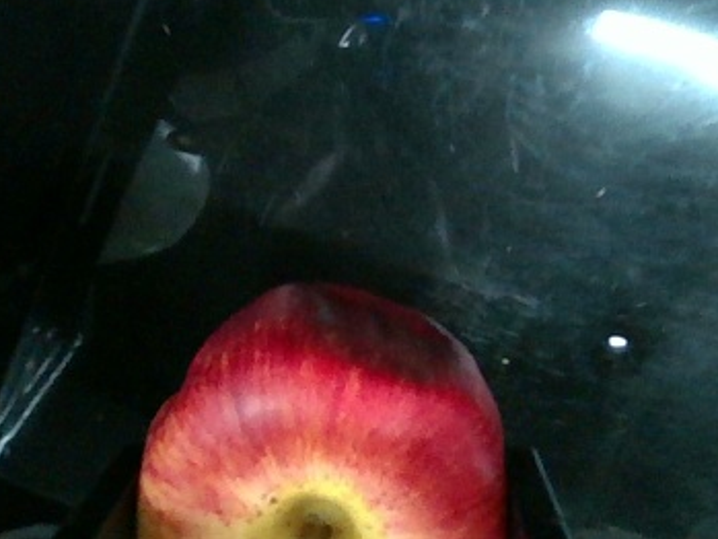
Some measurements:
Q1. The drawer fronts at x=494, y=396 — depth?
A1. no drawer fronts in this image

